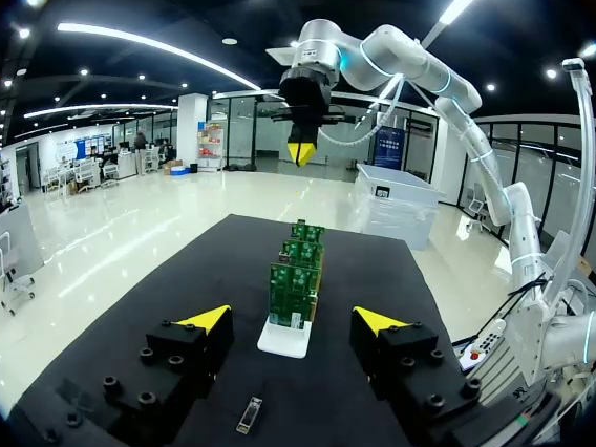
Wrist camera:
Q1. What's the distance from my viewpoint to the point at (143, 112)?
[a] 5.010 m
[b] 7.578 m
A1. [a]

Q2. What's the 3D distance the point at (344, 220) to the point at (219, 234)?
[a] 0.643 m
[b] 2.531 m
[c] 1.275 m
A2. [b]

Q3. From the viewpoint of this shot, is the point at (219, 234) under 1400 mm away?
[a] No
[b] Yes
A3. [b]

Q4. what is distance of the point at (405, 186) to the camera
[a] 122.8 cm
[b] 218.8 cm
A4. [b]

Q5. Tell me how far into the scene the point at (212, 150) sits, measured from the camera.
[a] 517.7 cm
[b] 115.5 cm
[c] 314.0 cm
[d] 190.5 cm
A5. [a]

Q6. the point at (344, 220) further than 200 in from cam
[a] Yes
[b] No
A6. [b]

